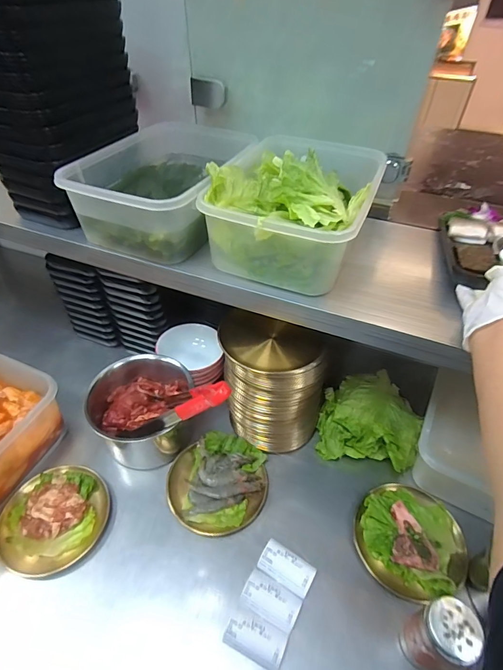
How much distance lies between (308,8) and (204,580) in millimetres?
873

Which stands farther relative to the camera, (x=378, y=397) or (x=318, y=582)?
(x=378, y=397)

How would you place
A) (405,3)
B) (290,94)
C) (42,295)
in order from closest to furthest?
(405,3)
(290,94)
(42,295)

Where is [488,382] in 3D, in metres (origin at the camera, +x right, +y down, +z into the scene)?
(0.221, 0.044, 0.354)

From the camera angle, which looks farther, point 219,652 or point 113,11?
point 113,11

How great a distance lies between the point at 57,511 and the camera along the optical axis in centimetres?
59.4

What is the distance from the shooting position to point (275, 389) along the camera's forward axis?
62.4 cm

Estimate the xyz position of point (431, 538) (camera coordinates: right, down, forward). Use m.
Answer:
(0.282, 0.319, 0.593)

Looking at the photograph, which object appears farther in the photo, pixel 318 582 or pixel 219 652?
pixel 318 582

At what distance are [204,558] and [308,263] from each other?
1.517 feet

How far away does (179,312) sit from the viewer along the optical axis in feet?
2.592

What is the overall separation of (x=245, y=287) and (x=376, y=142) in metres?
0.355

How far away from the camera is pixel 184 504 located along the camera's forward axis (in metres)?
0.621

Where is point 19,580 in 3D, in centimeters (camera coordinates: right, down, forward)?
(-33.7, 35.8, 55.1)

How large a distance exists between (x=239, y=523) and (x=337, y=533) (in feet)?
0.506

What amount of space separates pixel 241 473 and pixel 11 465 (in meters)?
0.378

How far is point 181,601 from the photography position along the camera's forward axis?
53.5 centimetres

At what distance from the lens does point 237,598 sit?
53.1 cm

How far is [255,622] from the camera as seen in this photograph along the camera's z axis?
1.655ft

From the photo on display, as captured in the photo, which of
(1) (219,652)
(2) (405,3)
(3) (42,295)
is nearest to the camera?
(1) (219,652)

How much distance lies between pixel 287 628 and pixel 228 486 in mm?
207

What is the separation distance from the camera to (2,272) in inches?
47.99

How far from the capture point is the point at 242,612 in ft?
1.682
